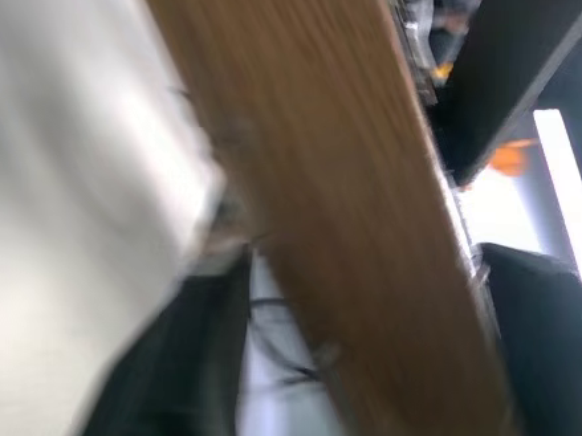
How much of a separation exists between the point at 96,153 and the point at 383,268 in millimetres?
231

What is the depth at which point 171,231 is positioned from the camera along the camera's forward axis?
0.323 meters

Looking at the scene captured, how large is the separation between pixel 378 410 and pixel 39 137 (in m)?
0.212

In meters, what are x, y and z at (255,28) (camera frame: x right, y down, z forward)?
(-0.005, -0.027, 0.076)

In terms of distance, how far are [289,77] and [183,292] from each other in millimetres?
36

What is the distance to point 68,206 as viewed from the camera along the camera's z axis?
0.803 ft

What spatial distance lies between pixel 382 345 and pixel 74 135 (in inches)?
8.93

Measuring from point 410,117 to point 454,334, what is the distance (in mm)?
34

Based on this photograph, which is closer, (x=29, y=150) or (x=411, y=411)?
(x=411, y=411)

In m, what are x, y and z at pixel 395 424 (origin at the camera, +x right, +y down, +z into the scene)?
(0.017, 0.034, 0.084)

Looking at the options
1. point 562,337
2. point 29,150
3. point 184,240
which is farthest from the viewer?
point 184,240

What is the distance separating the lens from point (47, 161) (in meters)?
0.240

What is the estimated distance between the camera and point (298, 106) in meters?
0.078

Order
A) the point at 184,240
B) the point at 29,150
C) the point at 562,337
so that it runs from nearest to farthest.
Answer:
the point at 562,337
the point at 29,150
the point at 184,240

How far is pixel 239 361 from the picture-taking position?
0.083 meters

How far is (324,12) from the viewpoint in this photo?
2.88 inches

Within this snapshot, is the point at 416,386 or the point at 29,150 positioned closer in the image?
the point at 416,386

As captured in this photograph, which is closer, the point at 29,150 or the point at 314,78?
the point at 314,78

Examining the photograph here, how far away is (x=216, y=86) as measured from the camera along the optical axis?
0.080 metres

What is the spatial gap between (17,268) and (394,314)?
174mm

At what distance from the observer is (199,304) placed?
7.8cm

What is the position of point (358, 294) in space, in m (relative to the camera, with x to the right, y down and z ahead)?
(0.011, 0.012, 0.082)

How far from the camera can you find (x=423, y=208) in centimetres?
7.7
